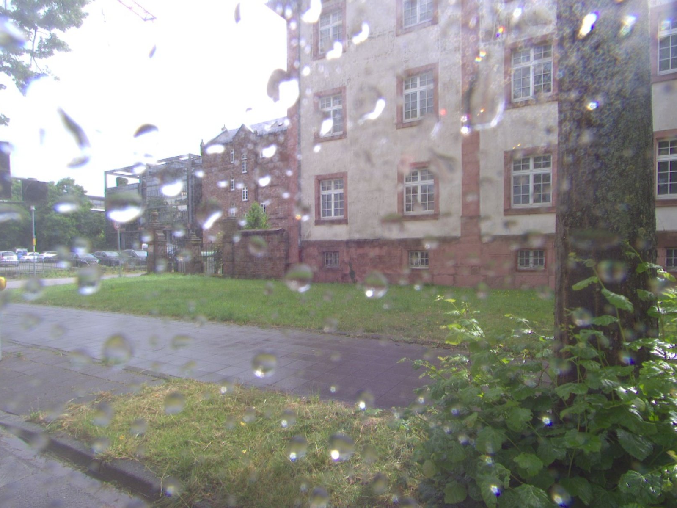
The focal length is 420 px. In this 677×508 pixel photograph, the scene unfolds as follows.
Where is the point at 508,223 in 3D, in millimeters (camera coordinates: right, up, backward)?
(5555, 950, -13698)

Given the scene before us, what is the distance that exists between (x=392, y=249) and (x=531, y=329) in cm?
959

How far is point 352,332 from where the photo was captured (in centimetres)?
688

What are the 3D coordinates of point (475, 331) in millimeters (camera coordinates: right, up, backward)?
(2075, -1131, -6321)

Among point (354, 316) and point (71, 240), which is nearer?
point (354, 316)

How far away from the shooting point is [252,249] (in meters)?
19.2

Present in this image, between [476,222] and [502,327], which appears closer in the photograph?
[502,327]

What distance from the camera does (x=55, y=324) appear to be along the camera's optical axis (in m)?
8.02

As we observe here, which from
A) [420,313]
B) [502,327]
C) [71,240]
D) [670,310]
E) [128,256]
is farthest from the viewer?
[71,240]

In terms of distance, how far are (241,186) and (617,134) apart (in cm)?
6166

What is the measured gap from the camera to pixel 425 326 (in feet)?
22.2

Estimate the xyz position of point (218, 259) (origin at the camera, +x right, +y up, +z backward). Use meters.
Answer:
(-6.19, -0.28, -21.30)

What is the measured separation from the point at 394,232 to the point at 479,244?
313 centimetres

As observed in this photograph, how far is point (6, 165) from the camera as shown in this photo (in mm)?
5592

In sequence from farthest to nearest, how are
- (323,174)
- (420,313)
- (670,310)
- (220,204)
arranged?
1. (220,204)
2. (323,174)
3. (420,313)
4. (670,310)

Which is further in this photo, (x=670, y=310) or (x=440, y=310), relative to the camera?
(x=440, y=310)

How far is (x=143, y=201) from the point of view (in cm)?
7590

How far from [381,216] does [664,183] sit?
14.2 meters

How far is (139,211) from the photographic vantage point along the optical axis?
7567 centimetres

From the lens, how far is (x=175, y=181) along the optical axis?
6972cm

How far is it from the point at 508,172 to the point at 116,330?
12.1 meters

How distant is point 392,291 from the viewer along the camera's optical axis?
1202 cm

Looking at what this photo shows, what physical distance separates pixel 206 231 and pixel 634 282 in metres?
68.2
